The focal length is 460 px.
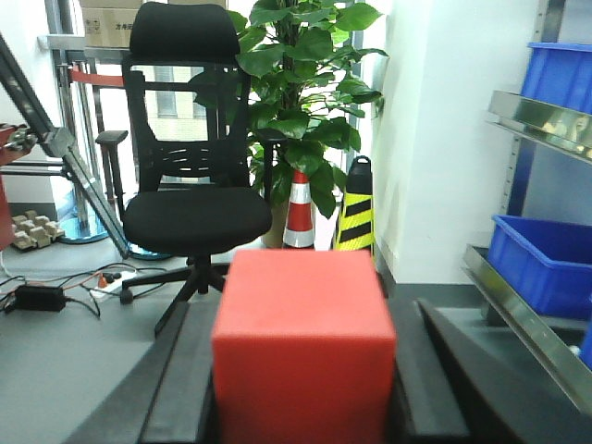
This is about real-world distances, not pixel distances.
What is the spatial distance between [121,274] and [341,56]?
4.397 ft

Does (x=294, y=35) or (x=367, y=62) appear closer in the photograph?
(x=294, y=35)

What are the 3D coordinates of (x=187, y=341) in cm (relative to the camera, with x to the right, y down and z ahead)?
(-2.0, 2.5, 8.5)

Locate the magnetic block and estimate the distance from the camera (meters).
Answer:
(303,342), 0.074 meters

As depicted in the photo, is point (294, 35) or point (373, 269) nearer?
point (373, 269)

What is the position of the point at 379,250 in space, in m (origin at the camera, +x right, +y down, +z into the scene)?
(0.382, 0.198, 2.070)

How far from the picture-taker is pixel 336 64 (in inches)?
80.48

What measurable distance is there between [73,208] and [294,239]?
60.86 inches

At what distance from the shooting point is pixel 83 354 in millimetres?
1581

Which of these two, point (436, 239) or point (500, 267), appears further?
point (436, 239)

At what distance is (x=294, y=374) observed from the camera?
76mm

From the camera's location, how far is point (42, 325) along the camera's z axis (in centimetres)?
173.8

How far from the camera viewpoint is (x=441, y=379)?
0.077 metres

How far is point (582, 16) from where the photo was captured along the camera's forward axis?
1.460 meters

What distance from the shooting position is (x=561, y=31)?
4.829ft

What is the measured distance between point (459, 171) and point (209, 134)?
3.289 ft

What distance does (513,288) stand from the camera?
1369mm

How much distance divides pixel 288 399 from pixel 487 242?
184.8 cm
